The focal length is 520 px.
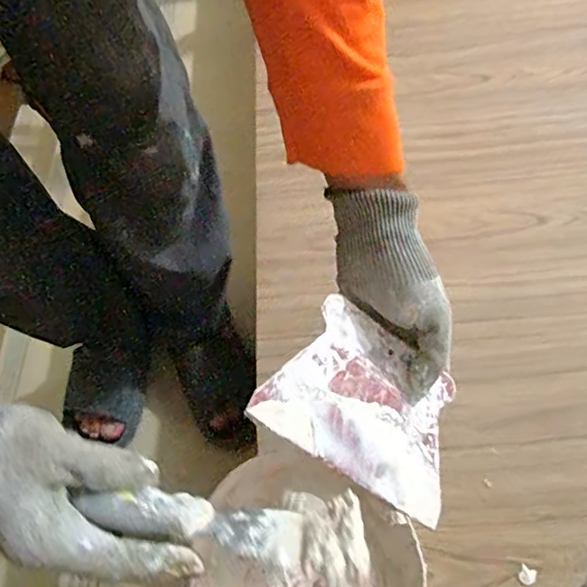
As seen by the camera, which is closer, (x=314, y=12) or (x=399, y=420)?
(x=314, y=12)

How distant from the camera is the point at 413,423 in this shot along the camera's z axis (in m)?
0.41

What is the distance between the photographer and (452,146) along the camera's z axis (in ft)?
2.62

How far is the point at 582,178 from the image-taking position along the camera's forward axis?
0.75 m

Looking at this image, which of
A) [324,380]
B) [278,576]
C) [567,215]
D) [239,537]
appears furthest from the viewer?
[567,215]

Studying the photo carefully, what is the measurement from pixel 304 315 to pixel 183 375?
8.91 inches

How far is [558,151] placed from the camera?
30.64 inches

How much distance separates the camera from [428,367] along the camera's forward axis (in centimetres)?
40.1

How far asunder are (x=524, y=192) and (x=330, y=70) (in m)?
0.50

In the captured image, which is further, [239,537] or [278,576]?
[278,576]

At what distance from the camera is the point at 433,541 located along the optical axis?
0.53 metres

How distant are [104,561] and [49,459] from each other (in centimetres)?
6.5

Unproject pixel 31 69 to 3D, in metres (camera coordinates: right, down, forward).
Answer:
(-0.221, -0.188, 0.431)

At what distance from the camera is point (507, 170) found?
76.8 centimetres

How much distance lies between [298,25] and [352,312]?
0.21 m

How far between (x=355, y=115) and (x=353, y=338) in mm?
163

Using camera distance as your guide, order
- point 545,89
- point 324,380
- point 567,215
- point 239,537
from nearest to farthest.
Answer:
1. point 239,537
2. point 324,380
3. point 567,215
4. point 545,89

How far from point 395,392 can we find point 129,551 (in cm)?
21.7

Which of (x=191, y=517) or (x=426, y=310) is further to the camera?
(x=426, y=310)

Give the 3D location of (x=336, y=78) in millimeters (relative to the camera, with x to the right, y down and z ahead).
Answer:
(28, -141, 341)

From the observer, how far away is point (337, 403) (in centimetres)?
38.3

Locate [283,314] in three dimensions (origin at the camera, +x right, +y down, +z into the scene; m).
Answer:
(-0.014, 0.027, 0.678)

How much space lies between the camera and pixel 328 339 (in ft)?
1.29
